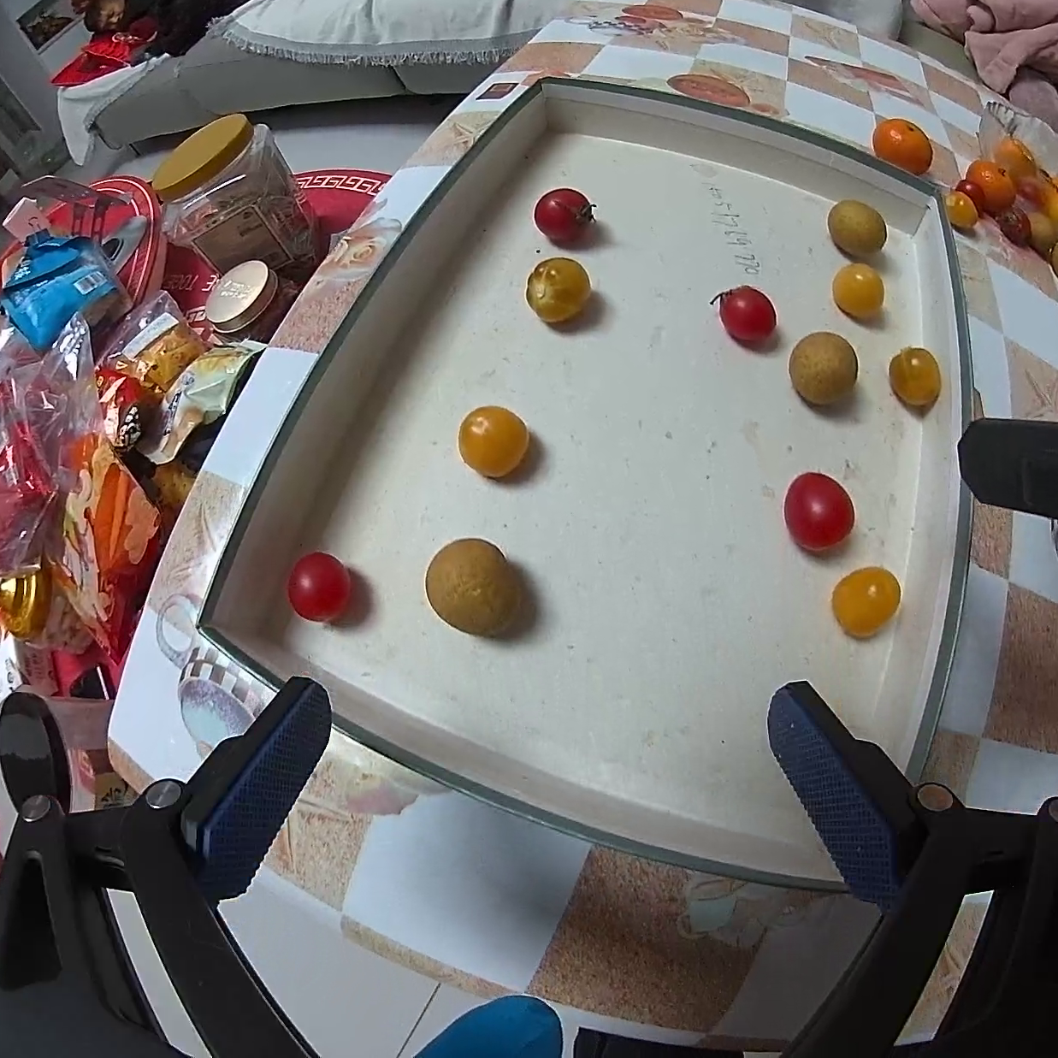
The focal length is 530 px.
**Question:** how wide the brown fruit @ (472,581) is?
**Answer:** It measures about 0.024 m.

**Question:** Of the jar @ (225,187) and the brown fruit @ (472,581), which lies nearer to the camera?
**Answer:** The brown fruit.

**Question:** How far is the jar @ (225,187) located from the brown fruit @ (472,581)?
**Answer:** Just about 0.438 m.

